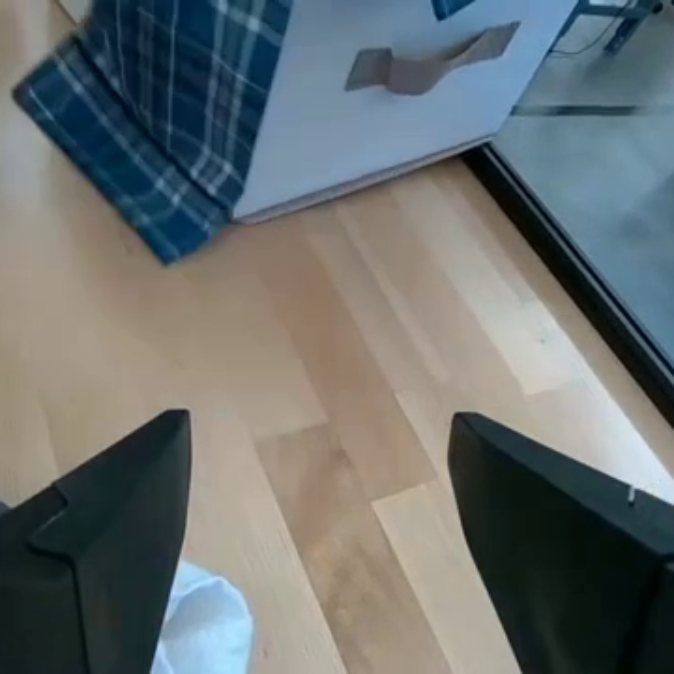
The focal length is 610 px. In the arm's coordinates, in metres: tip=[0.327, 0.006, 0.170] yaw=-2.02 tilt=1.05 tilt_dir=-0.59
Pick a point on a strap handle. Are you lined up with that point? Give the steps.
Strap handle: at (424, 68)
Going straight down, the gripper lands at: (195, 643)
Gap right in the image ≈ 0.119 m
Gap up in the image ≈ 0.346 m
Image right, in the arm's axes = (cos(yaw), sin(yaw)) = (cos(-2.02), sin(-2.02)) = (-0.434, -0.901)
Image up, in the arm's axes = (-sin(yaw), cos(yaw)) = (0.901, -0.434)
Move = gap right × image right + gap up × image up = 0.119 × (-0.434, -0.901) + 0.346 × (0.901, -0.434) = (0.260, -0.257) m
Goal = tip + move = (0.327, 0.006) + (0.260, -0.257) = (0.587, -0.251) m
Length of the move = √(0.260² + (-0.257)²) = 0.366 m
Lined up (within 0.02 m)? 0.366 ≥ 0.02, so no
